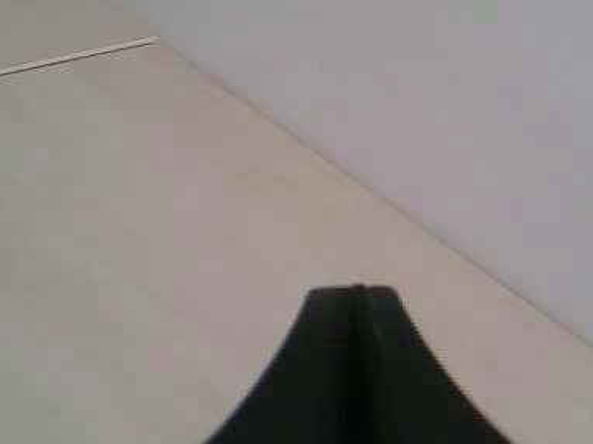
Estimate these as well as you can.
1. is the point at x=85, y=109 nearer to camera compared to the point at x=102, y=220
No.
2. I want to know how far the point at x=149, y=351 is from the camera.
418 mm.
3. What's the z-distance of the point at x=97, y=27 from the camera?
692 mm.
